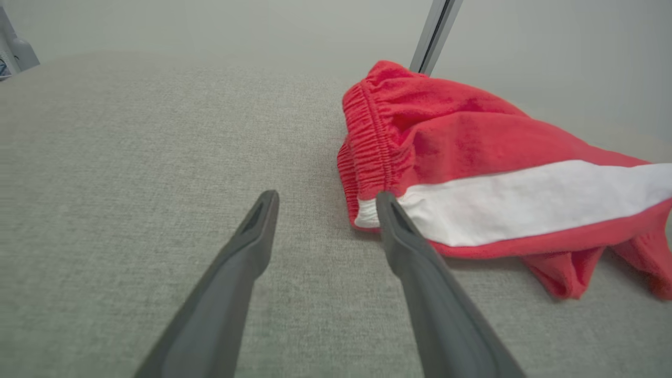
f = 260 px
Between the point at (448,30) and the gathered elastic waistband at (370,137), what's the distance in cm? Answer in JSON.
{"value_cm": 63.4}
